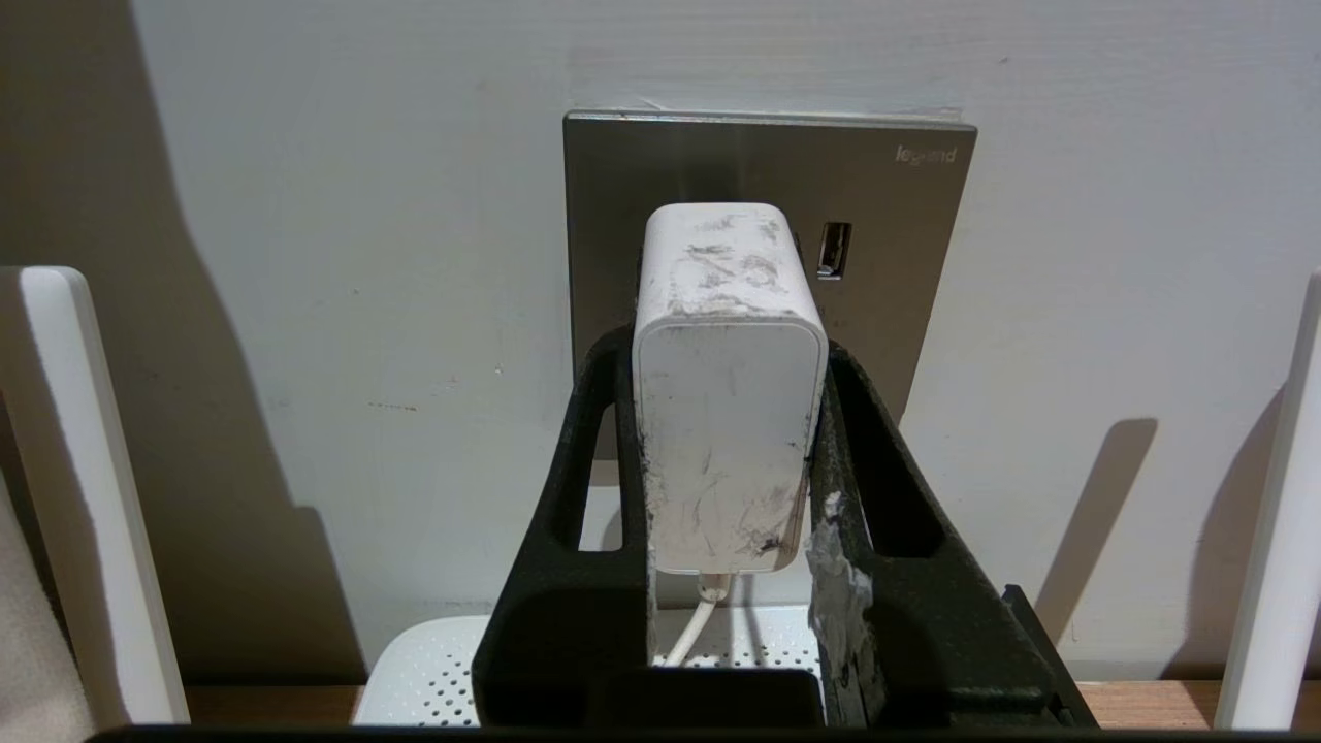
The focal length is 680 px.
### What's the depth of the slim white antenna located at column 84, row 484 in this frame?
11.0 cm

### What's the depth of the brushed grey metal wall socket located at column 909, row 258 in this frame?
15.6 cm

### What's the depth of the scuffed white cube-shaped adapter located at column 729, row 414 in this frame?
10.8 cm

### What's the depth of the flat white router located at column 433, row 671 in this frame?
19.8 cm

### In the real world, how wide is the scuffed white cube-shaped adapter located at column 729, row 414?
2.9 cm

